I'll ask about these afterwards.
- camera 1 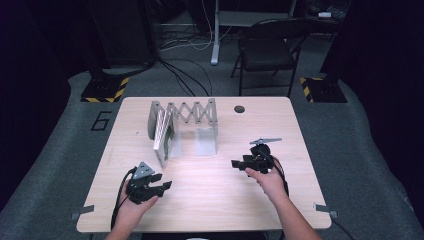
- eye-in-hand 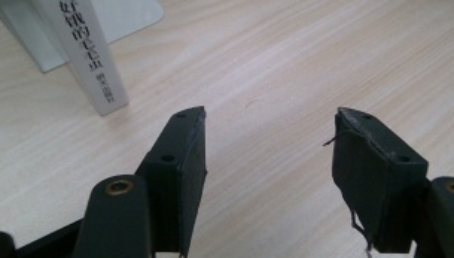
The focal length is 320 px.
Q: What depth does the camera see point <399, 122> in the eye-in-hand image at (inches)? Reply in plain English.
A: It's 7.4 in away.
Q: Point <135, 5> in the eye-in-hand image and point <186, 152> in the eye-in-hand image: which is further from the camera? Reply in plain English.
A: That would be point <135, 5> in the eye-in-hand image.
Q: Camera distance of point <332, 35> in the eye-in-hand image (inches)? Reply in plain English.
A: Looks like 8.6 in.
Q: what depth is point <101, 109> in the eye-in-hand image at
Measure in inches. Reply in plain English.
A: The depth is 6.8 in.
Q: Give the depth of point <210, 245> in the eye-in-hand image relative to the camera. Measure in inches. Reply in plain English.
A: Depth: 5.9 in.
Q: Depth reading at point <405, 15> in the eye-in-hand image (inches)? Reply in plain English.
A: The camera is 9.2 in from point <405, 15> in the eye-in-hand image.
